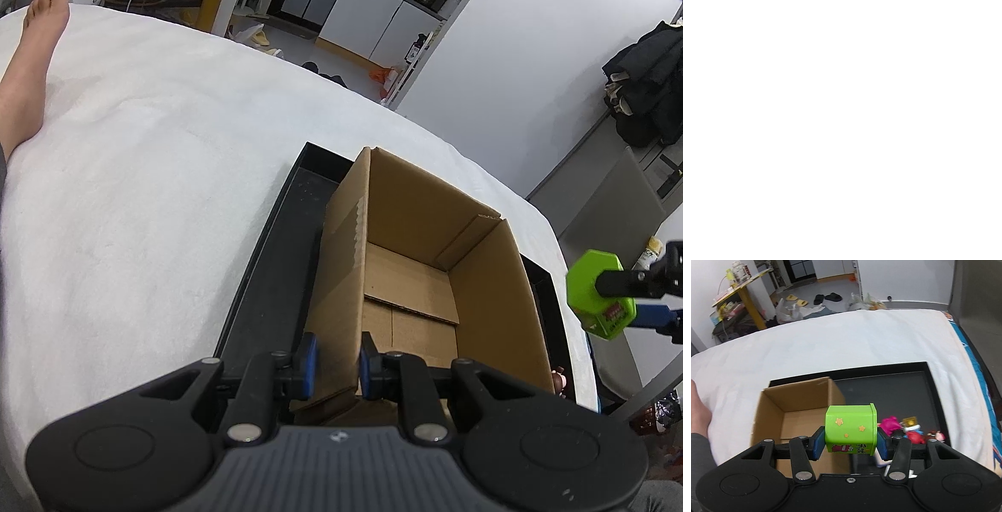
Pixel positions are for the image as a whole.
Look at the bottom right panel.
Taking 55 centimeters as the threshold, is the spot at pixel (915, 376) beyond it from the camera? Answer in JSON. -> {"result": false}
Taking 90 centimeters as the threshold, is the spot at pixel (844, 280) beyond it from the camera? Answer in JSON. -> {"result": true}
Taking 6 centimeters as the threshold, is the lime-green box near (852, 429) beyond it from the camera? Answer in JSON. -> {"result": true}
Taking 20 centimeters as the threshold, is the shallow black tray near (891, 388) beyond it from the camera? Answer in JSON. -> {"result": true}
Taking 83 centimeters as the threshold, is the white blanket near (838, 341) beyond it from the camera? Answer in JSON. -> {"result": false}
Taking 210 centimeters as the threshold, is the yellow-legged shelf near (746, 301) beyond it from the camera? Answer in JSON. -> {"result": false}
